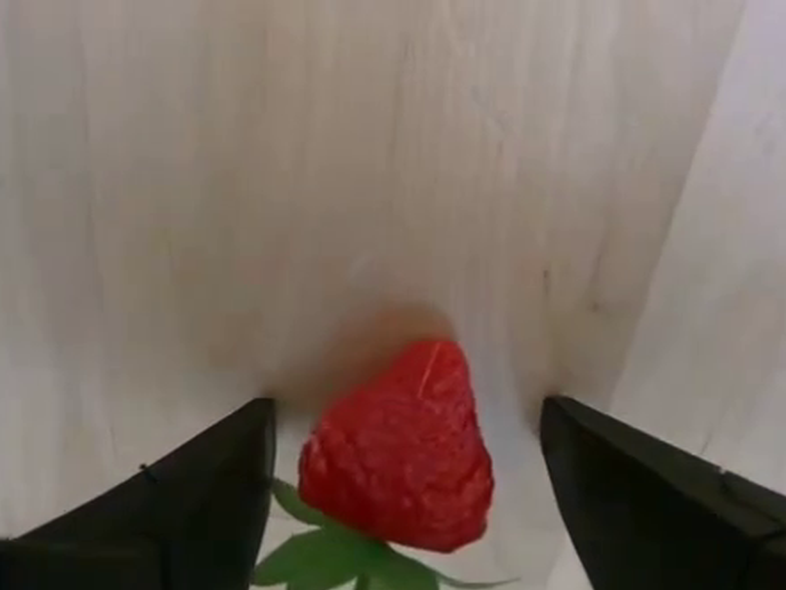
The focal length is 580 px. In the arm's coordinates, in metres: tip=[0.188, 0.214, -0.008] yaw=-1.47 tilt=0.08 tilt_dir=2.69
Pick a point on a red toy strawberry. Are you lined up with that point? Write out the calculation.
Red toy strawberry: at (395, 468)
Going straight down, the gripper lands at: (407, 421)
Gap right in the picture ≈ -0.003 m
Gap up in the picture ≈ 0.001 m
Picture right, in the arm's axes = (cos(yaw), sin(yaw)) = (cos(-1.47), sin(-1.47)) = (0.101, -0.995)
Picture up, in the arm's axes = (-sin(yaw), cos(yaw)) = (0.995, 0.101)
Move = gap right × picture right + gap up × picture up = -0.003 × (0.101, -0.995) + 0.001 × (0.995, 0.101) = (0.001, 0.003) m
Target = tip + move = (0.188, 0.214) + (0.001, 0.003) = (0.189, 0.217) m
Distance to move = √(0.001² + 0.003²) = 0.003 m
Lined up (within 0.02 m)? 0.003 < 0.02, so yes
